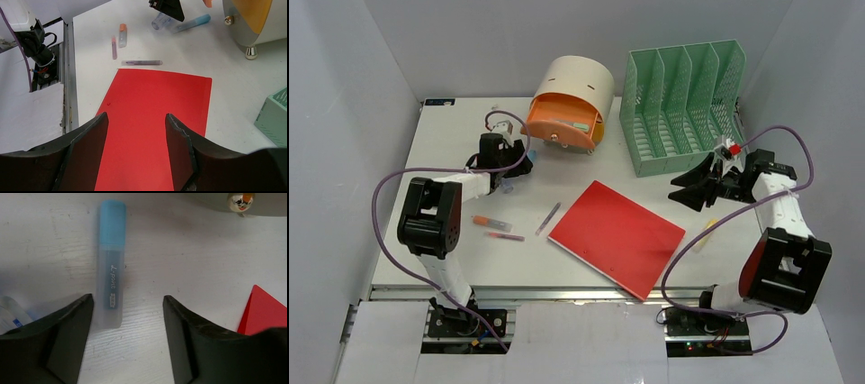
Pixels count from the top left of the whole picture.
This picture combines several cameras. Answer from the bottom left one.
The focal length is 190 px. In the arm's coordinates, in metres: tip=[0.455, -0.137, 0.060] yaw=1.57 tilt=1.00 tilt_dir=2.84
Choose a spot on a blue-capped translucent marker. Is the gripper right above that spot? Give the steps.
Blue-capped translucent marker: at (111, 265)
Going straight down, the gripper lands at: (117, 297)
Gap right in the picture ≈ -0.006 m
Gap up in the picture ≈ 0.030 m
Picture right, in the arm's axes = (cos(yaw), sin(yaw)) = (cos(1.57), sin(1.57)) = (0.001, 1.000)
Picture up, in the arm's axes = (-sin(yaw), cos(yaw)) = (-1.000, 0.001)
Move = gap right * picture right + gap up * picture up = -0.006 * (0.001, 1.000) + 0.030 * (-1.000, 0.001) = (-0.030, -0.006) m
New position = tip + move = (0.455, -0.137) + (-0.030, -0.006) = (0.425, -0.143) m
Distance to move = sqrt((-0.030)^2 + (-0.006)^2) = 0.031 m
Lined up (within 0.02 m)? 0.031 >= 0.02, so no
